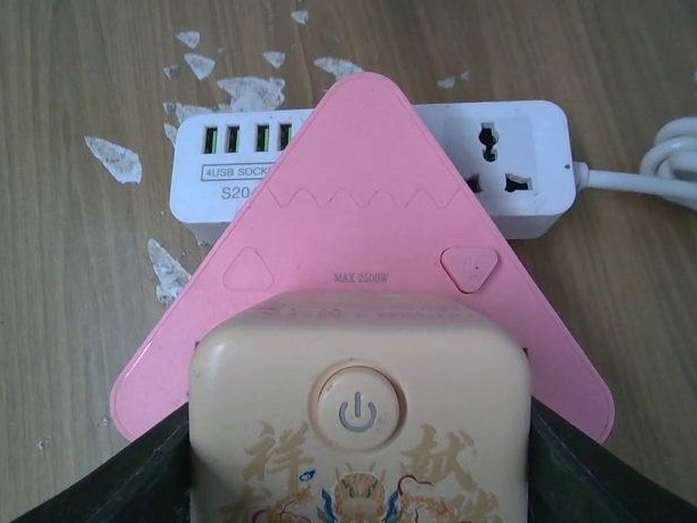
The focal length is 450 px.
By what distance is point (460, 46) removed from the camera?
22.4 cm

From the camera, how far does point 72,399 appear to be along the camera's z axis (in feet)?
0.64

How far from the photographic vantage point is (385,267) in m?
0.13

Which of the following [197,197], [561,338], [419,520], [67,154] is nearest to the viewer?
[419,520]

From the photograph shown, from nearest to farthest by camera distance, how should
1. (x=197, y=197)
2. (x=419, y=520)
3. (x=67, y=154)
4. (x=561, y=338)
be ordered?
(x=419, y=520) < (x=561, y=338) < (x=197, y=197) < (x=67, y=154)

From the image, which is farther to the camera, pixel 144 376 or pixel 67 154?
pixel 67 154

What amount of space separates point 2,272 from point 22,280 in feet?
0.04

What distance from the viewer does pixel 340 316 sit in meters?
0.08

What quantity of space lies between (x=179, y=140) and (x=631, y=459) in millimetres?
230

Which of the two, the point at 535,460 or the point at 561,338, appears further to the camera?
the point at 561,338

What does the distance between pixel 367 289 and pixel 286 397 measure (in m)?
0.06

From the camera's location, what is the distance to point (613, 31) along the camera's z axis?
223 mm

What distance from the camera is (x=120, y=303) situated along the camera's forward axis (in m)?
0.20

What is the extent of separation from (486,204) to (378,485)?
4.80 inches

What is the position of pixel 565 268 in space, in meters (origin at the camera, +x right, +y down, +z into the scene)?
(0.098, 0.003, 0.199)

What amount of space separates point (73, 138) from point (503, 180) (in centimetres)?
20.5

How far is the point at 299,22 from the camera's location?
9.08 inches

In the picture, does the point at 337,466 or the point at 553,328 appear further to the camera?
the point at 553,328

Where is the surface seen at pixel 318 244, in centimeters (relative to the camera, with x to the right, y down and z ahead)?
(-0.9, -0.5, 13.2)

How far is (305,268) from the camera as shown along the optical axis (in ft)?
0.43

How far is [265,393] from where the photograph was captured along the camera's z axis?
0.233 feet

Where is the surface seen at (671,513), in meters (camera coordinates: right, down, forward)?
(0.039, 0.030, 0.052)

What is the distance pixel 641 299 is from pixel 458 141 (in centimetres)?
11.0
